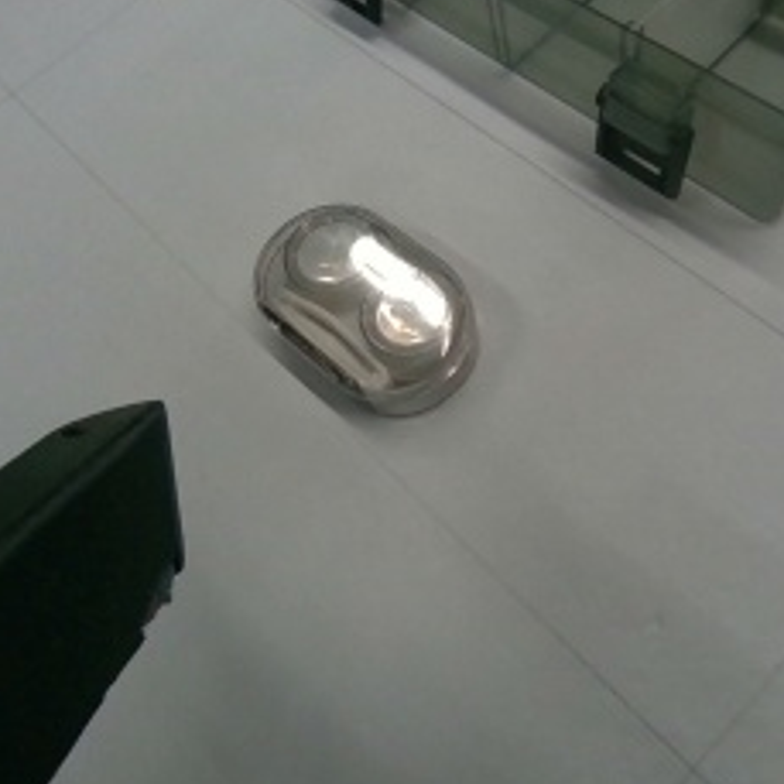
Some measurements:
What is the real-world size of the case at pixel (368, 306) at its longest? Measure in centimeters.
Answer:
6.5 cm
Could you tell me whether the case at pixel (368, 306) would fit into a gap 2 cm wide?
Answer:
nope
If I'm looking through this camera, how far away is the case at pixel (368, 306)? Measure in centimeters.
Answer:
18.9 cm
